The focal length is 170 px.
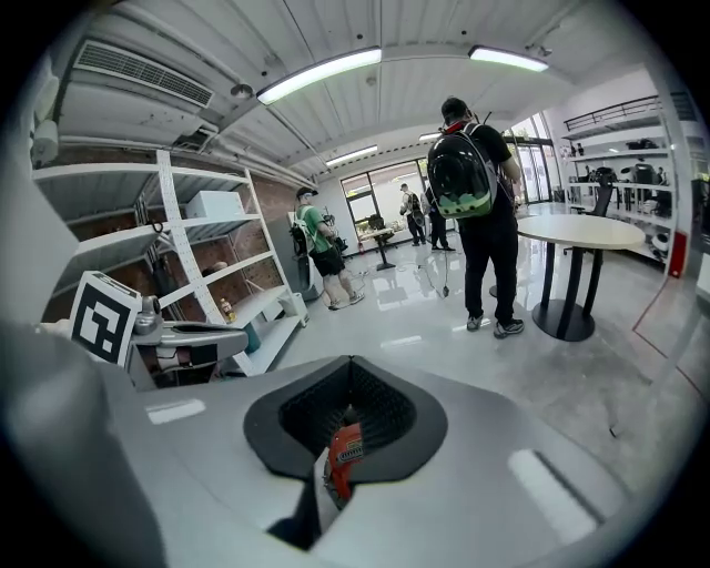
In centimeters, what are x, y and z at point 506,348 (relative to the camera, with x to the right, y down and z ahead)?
(97.8, 43.4, 82.8)

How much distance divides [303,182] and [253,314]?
3.786 metres

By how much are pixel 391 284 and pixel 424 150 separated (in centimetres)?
441.6

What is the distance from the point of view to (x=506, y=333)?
0.903 metres

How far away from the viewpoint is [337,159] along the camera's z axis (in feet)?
9.918

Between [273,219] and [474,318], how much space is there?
329.2 cm

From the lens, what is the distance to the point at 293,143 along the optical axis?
2434 millimetres

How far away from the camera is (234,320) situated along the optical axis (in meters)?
1.118

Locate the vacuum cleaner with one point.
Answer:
(344, 452)

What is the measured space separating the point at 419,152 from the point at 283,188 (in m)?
3.916

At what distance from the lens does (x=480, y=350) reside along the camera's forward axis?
92.0 centimetres

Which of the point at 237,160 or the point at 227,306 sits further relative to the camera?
the point at 237,160

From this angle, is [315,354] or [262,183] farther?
[262,183]

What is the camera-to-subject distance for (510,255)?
76.3 cm

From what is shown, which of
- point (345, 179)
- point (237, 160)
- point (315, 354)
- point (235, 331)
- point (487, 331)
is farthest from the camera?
point (345, 179)

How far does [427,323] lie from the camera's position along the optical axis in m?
1.379

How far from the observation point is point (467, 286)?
107.0 centimetres

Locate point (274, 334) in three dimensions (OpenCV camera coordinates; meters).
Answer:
(-0.870, 0.558, 1.640)
